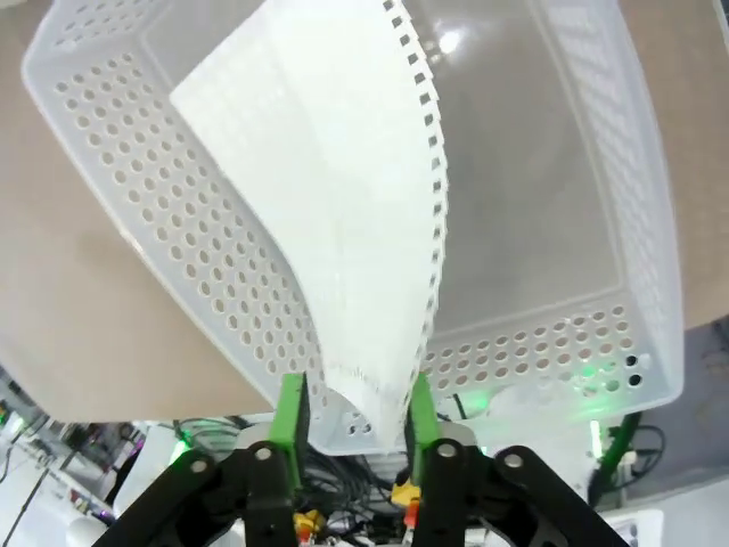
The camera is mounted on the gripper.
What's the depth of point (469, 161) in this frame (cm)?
19.0 cm
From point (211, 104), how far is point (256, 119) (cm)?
2.9 cm
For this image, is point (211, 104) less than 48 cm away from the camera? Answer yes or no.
Yes
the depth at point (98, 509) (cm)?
181.1 cm
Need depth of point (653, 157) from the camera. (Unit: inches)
3.8 in
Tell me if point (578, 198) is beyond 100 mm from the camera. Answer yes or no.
Yes
